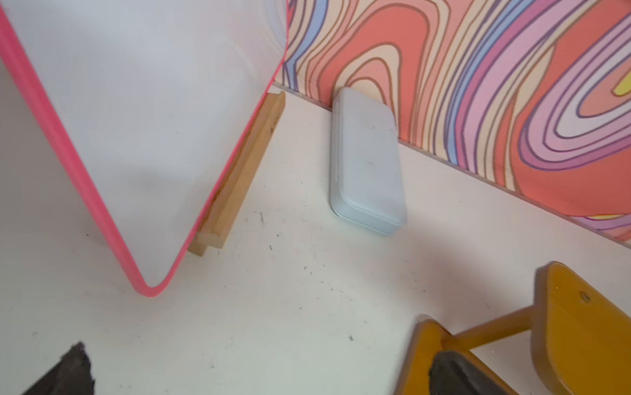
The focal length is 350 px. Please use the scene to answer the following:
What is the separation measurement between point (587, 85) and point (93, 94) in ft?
1.996

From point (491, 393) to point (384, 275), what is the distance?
12.65 inches

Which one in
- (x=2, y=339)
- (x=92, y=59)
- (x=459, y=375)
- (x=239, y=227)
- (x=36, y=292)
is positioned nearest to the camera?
(x=459, y=375)

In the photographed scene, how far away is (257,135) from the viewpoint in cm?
34.0

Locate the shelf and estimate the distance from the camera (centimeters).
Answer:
(606, 369), 24.5 centimeters

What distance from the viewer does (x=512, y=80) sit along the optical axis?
0.521 m

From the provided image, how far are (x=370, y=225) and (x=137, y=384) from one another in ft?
0.889

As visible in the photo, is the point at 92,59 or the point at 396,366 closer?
the point at 92,59

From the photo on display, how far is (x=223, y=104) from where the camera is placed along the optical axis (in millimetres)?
262

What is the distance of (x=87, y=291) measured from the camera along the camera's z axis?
25.0 centimetres

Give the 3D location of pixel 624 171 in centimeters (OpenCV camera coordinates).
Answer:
(47.0, -4.1, 62.8)

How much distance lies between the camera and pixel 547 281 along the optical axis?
261 millimetres

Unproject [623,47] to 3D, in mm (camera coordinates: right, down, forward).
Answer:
(374, -176, 491)

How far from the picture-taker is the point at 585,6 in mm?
456

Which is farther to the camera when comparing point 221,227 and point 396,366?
point 396,366

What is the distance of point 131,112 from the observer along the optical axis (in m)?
0.149

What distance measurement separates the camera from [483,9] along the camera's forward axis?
456 millimetres

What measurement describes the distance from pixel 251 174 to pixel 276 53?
15.5cm
